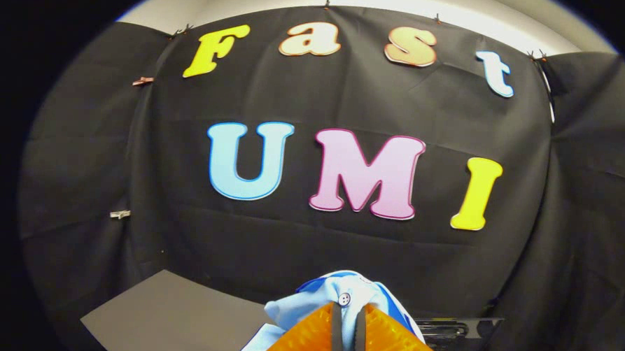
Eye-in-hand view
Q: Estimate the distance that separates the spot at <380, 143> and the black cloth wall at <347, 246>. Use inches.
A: 16.4
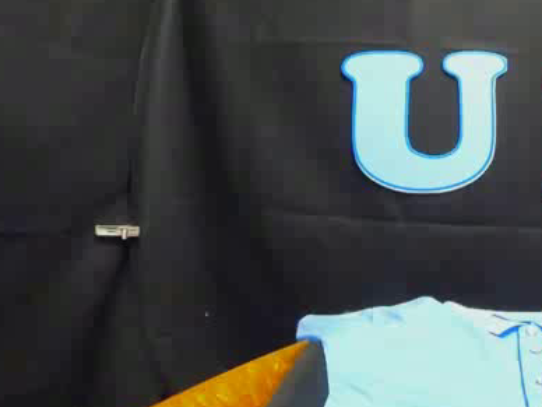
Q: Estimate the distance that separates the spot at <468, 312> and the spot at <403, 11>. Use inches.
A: 27.8
